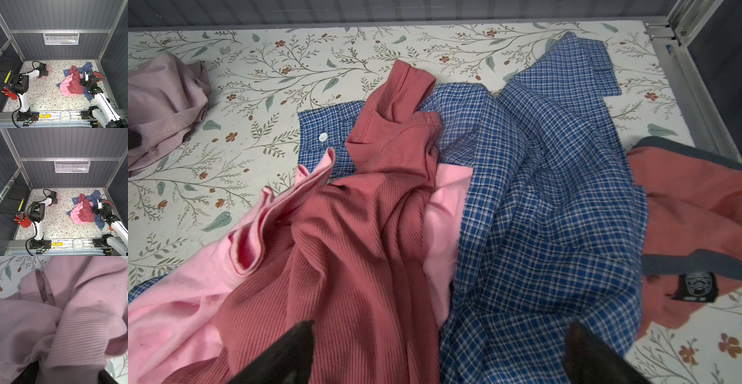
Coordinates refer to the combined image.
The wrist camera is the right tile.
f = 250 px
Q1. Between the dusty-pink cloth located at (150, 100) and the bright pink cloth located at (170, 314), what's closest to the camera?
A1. The bright pink cloth, by the look of it.

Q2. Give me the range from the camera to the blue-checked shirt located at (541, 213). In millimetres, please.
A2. 200 mm or so.

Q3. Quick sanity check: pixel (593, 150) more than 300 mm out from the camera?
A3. No

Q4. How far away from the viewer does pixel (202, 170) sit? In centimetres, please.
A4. Close to 34 cm.

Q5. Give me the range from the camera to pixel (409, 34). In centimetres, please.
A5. Its depth is about 43 cm.

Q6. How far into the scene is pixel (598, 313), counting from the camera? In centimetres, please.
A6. Around 14 cm.

